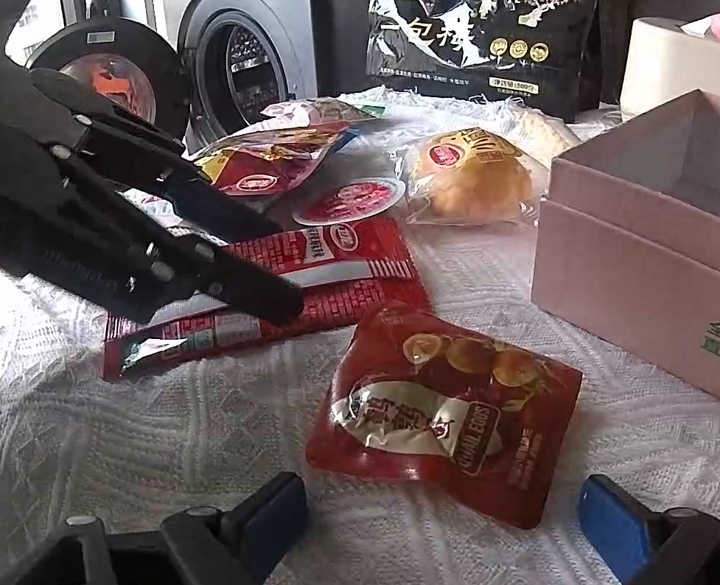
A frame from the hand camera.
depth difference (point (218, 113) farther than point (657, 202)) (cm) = 114.1
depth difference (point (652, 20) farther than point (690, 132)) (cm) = 5.5
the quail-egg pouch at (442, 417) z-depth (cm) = 15.0
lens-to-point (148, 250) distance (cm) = 15.8
